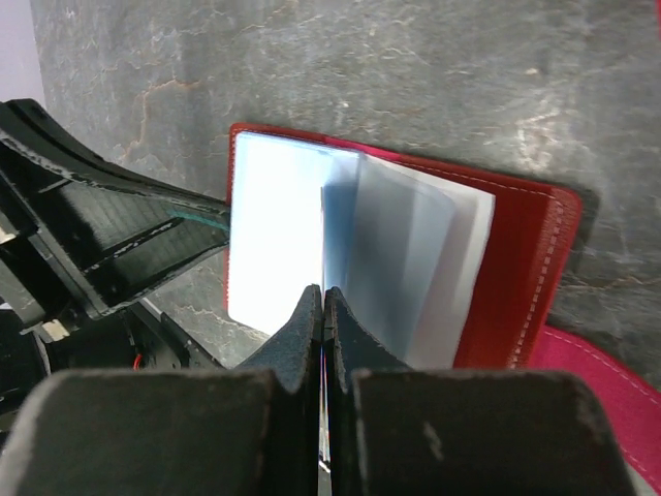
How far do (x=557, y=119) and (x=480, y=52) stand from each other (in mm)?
31

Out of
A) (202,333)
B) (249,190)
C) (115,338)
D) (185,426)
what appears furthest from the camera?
(115,338)

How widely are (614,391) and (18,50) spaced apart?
25.35 inches

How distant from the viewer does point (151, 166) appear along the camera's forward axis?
0.976 ft

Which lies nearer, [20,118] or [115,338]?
[20,118]

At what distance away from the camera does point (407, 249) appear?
0.148 m

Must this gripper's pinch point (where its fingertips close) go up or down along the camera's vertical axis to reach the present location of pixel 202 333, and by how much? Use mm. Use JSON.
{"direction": "down", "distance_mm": 44}

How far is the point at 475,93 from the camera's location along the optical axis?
0.125 m

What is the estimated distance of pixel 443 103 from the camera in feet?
0.436

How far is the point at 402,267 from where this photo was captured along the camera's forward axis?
150 millimetres

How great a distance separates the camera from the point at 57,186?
176 mm

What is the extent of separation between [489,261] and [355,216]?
55 millimetres

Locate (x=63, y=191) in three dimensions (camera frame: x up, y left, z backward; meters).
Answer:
(0.026, 0.118, -0.179)

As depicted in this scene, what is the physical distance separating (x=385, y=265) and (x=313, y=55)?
0.092 m

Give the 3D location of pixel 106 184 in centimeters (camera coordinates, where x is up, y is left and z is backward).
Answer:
(2.9, 9.9, -17.9)

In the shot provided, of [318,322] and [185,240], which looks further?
[185,240]

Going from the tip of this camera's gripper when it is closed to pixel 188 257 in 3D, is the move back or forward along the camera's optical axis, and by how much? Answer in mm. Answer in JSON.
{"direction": "forward", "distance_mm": 58}

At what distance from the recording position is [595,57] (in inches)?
4.03

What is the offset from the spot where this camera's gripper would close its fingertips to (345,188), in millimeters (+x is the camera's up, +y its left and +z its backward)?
(42, -9, -12)

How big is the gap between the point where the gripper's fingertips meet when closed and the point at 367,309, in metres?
0.025

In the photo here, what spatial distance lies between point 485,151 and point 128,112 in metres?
0.282

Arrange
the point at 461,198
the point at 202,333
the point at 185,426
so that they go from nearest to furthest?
the point at 185,426, the point at 461,198, the point at 202,333

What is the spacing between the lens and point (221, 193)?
0.239 metres

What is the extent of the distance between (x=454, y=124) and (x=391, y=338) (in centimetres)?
8.2

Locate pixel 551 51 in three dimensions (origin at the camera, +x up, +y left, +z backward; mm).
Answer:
(54, -60, -109)

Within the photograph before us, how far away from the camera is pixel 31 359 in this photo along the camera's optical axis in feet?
0.971

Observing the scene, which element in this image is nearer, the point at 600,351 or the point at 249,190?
the point at 600,351
